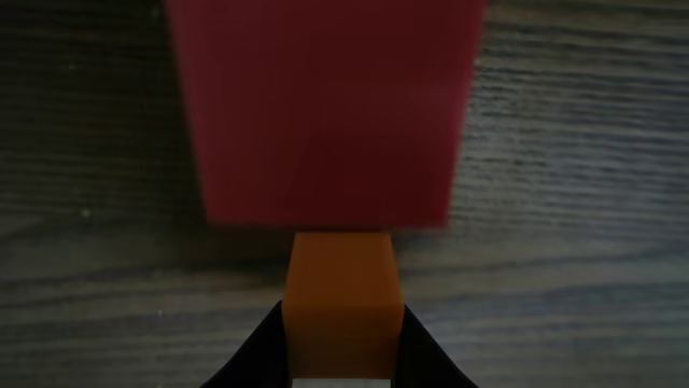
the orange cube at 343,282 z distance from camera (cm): 8
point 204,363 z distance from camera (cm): 13
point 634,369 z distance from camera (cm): 12
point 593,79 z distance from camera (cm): 8
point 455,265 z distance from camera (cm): 10
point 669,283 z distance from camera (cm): 10
